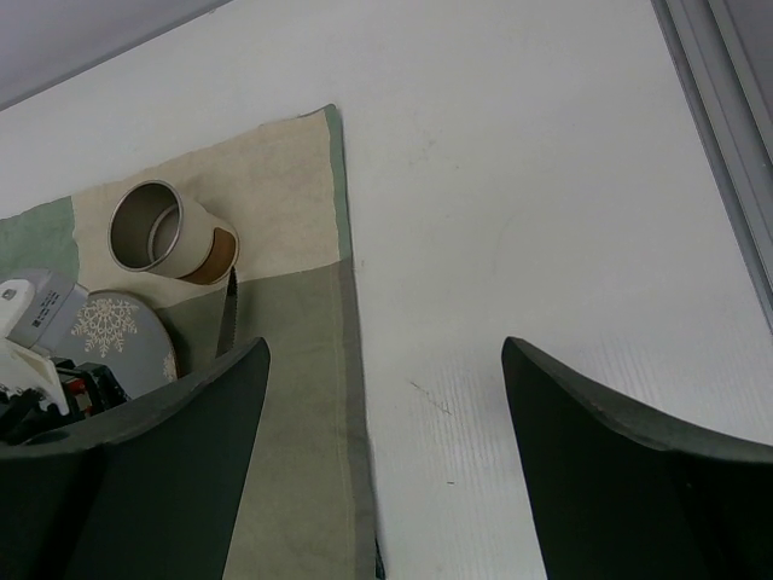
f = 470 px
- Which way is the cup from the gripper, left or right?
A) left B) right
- A)
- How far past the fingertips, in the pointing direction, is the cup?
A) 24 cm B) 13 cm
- A)
